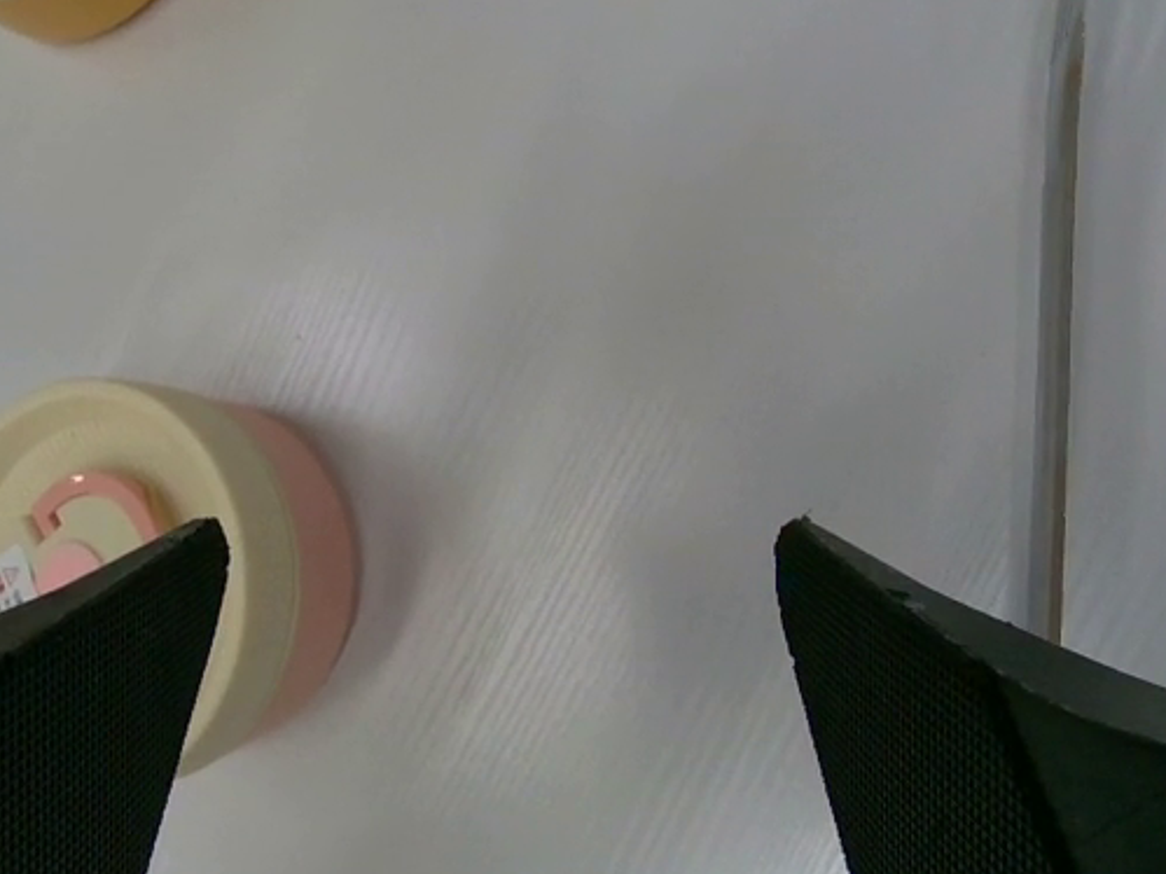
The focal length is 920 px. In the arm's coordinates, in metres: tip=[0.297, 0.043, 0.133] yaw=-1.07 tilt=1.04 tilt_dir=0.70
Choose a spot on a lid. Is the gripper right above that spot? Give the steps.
Lid: pixel (89, 468)
Going straight down, the gripper lands at: (632, 537)
Offset right in the picture ≈ -0.142 m
Offset up in the picture ≈ 0.018 m
Picture right, in the arm's axes = (cos(yaw), sin(yaw)) = (cos(-1.07), sin(-1.07)) = (0.480, -0.877)
Picture up, in the arm's axes = (-sin(yaw), cos(yaw)) = (0.877, 0.480)
Move = offset right × picture right + offset up × picture up = -0.142 × (0.480, -0.877) + 0.018 × (0.877, 0.480) = (-0.052, 0.133) m
Target = tip + move = (0.297, 0.043) + (-0.052, 0.133) = (0.245, 0.176) m
Length of the move = √((-0.052)² + 0.133²) = 0.143 m
Lined up (within 0.02 m)? 0.143 ≥ 0.02, so no
